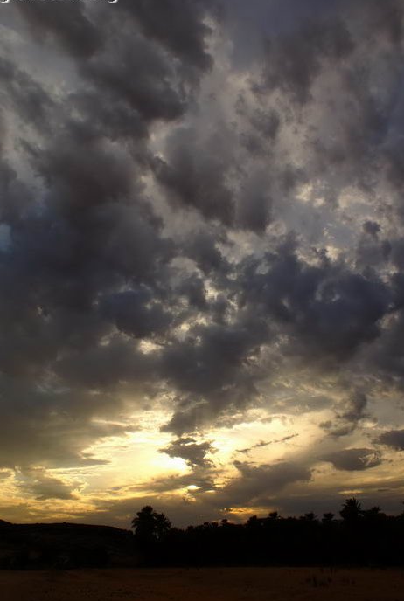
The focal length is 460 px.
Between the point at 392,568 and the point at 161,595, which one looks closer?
the point at 161,595

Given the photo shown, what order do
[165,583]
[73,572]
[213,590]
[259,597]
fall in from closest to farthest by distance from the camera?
[259,597] → [213,590] → [165,583] → [73,572]

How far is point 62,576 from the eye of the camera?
171 feet

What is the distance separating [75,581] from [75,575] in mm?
10925

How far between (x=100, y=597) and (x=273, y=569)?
28.0m

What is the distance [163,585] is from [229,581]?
262 inches

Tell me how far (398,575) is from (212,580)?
1885 centimetres

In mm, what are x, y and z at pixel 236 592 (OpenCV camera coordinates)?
(2892, 24375, 38403)

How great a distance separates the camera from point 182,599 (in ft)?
113

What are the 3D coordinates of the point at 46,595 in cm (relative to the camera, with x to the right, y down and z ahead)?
(-1050, 1997, 3131)

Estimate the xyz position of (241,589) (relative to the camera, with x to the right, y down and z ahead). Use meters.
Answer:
(3.48, 25.17, 40.12)

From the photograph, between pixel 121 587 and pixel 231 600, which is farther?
pixel 121 587

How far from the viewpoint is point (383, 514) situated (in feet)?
223

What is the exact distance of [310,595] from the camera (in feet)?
103

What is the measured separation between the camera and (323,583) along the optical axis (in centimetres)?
3510

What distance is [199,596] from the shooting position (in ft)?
122

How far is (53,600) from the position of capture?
28.5 meters

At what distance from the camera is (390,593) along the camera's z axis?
98.9ft

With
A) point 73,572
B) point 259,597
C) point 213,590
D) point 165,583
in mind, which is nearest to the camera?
point 259,597

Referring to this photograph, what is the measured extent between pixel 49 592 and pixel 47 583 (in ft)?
31.6

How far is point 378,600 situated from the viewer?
27.9 meters

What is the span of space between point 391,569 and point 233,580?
16.2m

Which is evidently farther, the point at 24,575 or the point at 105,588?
the point at 24,575
